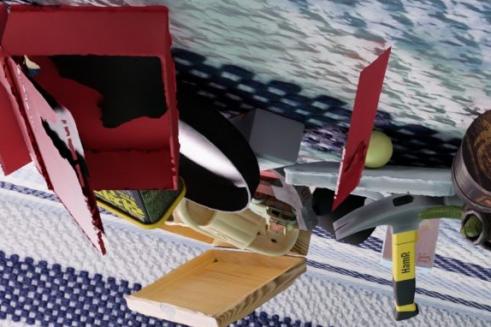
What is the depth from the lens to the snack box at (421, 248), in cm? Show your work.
Edge pixels: (382, 246), (436, 246)
Actual size parallel to the image plane ≈ 8.3 cm
Size in pixels = 436 - 382 = 54 px
Focal length ≈ 780 px
Depth = focal length × actual size / size in pixels = 780 × 8.3 / 54 = 119.9 cm
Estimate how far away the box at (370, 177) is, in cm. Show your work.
Edge pixels: (283, 173), (452, 184)
Actual size parallel to the image plane ≈ 19.4 cm
Size in pixels = √((452 - 283)² + (184 - 173)²) = 169 px
Depth = focal length × actual size / size in pixels = 780 × 19.4 / 169 = 89.5 cm
